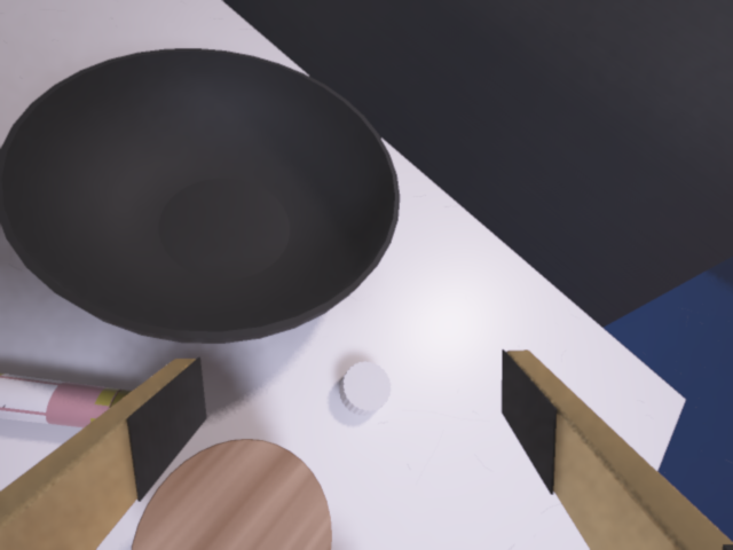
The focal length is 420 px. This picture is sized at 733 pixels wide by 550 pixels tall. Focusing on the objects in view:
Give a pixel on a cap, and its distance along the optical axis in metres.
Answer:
(364, 389), 0.220 metres

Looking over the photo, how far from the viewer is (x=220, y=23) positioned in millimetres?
364

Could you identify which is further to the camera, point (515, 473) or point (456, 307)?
point (456, 307)

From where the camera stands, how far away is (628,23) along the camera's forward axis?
1.240 feet

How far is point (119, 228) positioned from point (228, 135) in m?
0.09

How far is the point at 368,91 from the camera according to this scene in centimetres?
62.9

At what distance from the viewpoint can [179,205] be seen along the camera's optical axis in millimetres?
257

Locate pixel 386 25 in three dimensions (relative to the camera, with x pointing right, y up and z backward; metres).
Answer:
(0.026, 0.325, -0.547)

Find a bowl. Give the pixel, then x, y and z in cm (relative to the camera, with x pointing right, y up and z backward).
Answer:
(197, 195), at (-10.7, 5.0, -26.4)

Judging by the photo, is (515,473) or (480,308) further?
(480,308)

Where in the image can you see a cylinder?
(237,502)

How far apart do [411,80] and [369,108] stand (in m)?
0.10

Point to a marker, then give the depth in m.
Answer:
(54, 400), 0.178 m

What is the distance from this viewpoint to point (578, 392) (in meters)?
0.27

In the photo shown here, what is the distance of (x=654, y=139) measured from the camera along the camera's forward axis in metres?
0.41

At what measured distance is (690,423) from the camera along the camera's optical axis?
1.01m

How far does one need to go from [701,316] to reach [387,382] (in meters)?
1.36

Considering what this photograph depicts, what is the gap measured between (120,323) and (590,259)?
20.95 inches

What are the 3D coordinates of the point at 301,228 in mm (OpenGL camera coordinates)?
(-42, 30, -270)

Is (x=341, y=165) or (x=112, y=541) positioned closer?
(x=112, y=541)

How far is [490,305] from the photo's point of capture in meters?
0.28
